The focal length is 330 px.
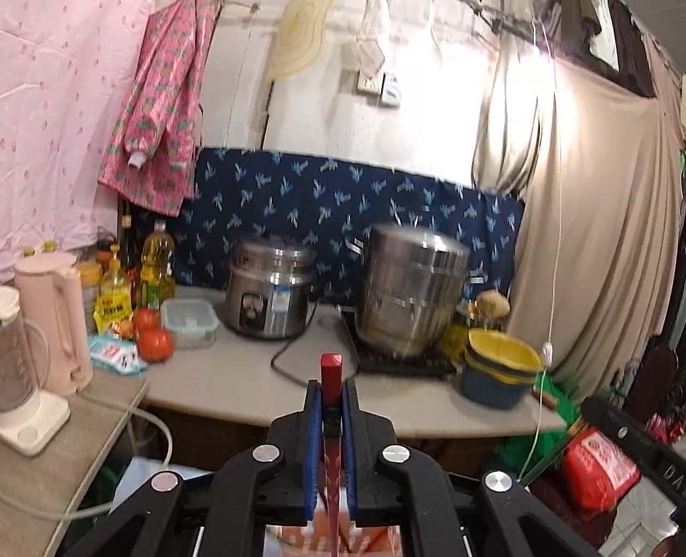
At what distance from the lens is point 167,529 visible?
0.04m

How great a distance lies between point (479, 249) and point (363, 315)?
538 millimetres

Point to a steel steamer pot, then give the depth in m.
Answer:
(412,298), 0.785 m

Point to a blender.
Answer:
(2, 368)

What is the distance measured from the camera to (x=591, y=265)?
3.242ft

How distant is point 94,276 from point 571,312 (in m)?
1.56

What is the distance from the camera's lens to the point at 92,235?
0.79m

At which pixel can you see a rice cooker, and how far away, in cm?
(269, 295), 83.5 cm

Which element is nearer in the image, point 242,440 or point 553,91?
point 242,440

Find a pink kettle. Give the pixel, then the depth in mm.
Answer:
[53, 320], 391 mm

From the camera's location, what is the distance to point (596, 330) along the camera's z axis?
1035mm

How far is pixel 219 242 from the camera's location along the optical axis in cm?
109.6

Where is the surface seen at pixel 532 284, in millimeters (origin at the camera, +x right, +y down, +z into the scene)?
(671, 12, 1040)

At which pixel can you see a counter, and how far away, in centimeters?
(234, 373), 71.0 centimeters

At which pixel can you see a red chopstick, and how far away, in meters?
[332,438], 0.112 meters

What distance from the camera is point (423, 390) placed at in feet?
2.63

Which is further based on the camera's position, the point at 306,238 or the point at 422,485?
the point at 306,238

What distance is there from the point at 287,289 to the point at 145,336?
379mm

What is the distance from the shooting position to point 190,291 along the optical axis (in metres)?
1.11

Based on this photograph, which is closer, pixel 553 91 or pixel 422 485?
pixel 422 485

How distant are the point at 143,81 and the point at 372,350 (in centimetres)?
103.1

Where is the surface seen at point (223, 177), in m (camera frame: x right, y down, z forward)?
(-0.391, -0.340, 1.016)

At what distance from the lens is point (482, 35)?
1.02m
